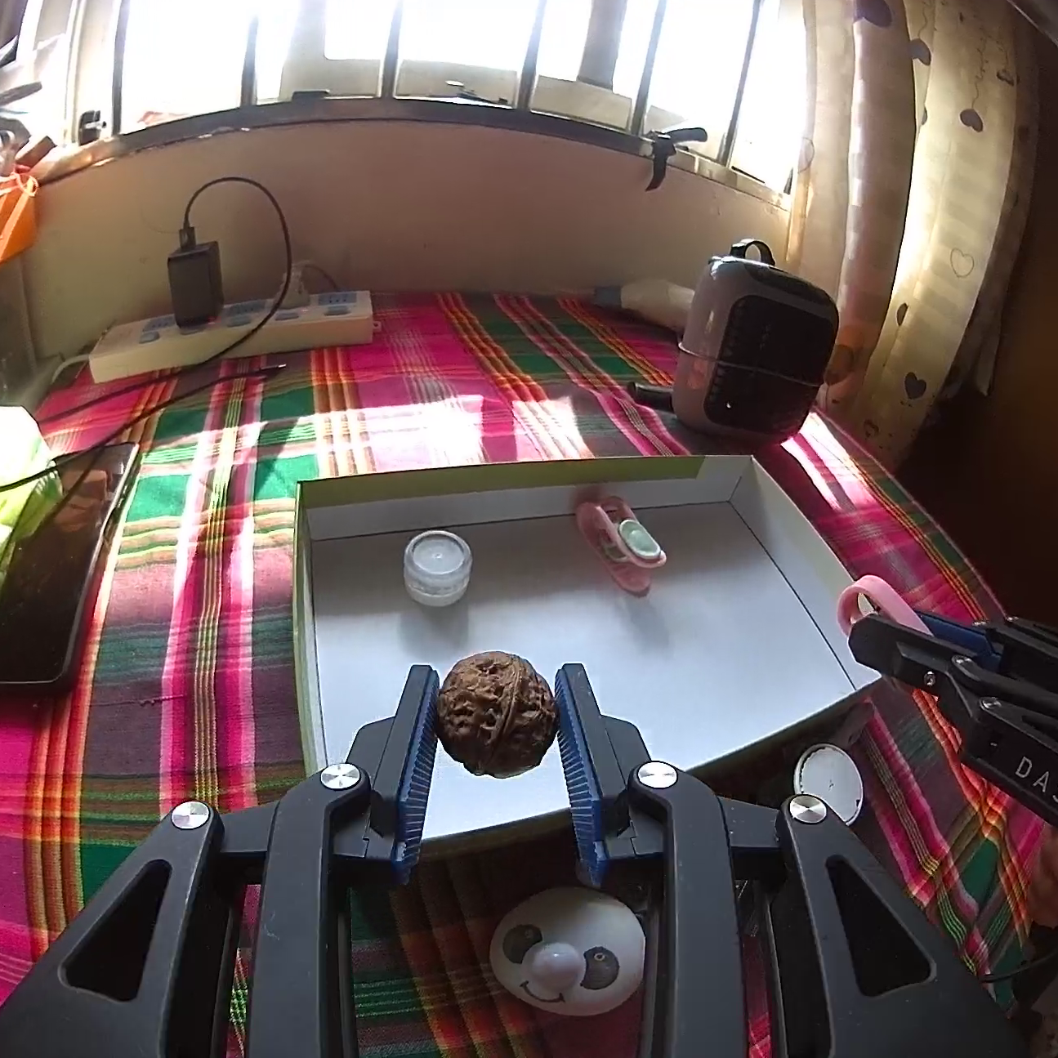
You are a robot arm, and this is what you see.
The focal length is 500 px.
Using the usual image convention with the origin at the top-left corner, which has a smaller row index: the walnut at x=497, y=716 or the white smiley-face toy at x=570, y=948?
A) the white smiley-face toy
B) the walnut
B
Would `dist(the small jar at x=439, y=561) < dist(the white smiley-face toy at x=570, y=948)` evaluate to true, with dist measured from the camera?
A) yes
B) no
B
